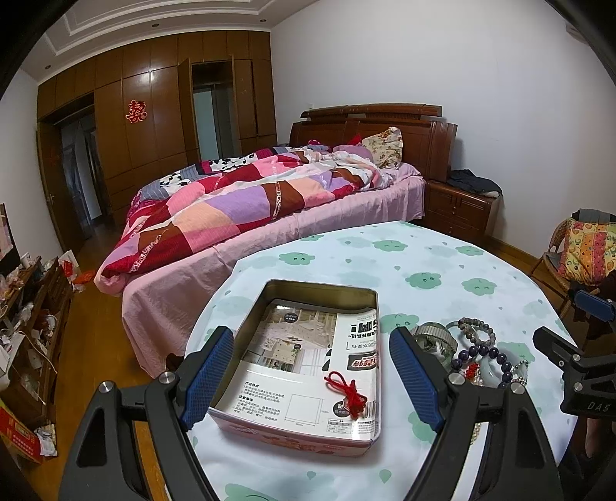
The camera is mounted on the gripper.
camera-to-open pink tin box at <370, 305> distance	312 mm.
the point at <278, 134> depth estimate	3302 mm.
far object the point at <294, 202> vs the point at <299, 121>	The point at <299, 121>.
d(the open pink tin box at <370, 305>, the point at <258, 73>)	3841 mm.
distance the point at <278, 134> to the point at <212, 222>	3102 mm.
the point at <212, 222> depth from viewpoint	847 mm.
